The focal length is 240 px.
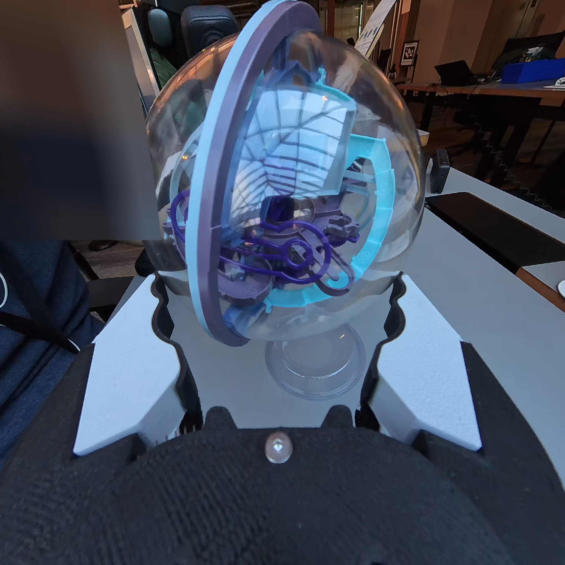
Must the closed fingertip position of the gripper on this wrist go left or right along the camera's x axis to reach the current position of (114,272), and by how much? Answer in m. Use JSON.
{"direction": "left", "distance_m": 1.239}

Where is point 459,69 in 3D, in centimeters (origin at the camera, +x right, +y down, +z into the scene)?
(132.3, -159.1, 177.2)

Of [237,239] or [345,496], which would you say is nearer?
[345,496]

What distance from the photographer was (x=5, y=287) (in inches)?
9.73

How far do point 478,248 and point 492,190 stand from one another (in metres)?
0.252

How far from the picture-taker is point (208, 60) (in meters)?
0.093

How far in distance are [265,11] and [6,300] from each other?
356 millimetres

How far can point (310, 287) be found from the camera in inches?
3.91

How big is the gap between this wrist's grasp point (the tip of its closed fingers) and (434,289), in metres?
0.271

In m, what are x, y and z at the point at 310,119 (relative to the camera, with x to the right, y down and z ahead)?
(0.010, -0.058, 0.085)

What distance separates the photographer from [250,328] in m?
0.106

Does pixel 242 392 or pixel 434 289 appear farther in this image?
pixel 434 289

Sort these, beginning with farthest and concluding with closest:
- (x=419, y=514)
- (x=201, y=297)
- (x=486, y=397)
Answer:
(x=201, y=297) → (x=486, y=397) → (x=419, y=514)

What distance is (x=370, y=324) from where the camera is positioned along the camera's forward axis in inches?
11.54

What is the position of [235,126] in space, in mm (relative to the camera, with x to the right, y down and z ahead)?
(-14, -48, 73)

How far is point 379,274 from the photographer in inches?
4.15

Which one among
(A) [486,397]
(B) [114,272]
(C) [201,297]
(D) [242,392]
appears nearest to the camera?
(A) [486,397]

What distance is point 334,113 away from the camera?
8.7 cm

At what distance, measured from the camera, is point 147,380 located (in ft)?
0.224

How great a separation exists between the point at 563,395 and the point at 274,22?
1.118ft

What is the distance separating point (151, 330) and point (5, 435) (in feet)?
1.007

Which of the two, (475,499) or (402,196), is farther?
(402,196)

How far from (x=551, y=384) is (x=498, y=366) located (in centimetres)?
3.9

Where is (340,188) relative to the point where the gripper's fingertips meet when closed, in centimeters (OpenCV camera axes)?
(2.4, -2.3, -6.2)

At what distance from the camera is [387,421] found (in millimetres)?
68

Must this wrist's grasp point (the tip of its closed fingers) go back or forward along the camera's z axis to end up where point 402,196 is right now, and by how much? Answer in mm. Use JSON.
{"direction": "back", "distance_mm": 53}

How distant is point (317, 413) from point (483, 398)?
0.188m
